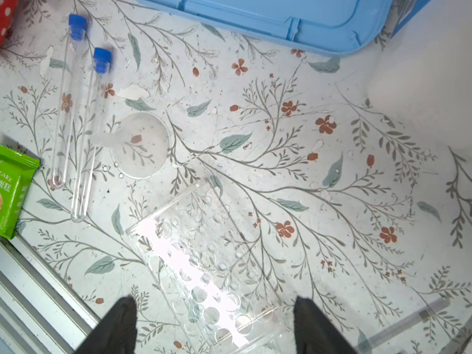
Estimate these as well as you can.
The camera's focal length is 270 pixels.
**Question:** Moving the blue cap at (79, 23) which way, right or left, would make it more off-centre in the picture?
**Answer:** left

**Question:** If the image were rotated a full 360 degrees, which side would the blue cap at (79, 23) be on, left or right?
**Answer:** left

**Question:** Moving sideways, through which edge could the green packet at (10, 169) leave the frame after the shorter trip: left or right?
**Answer:** left

**Question:** Does the green packet at (10, 169) fall inside the left half of the frame?
**Answer:** yes

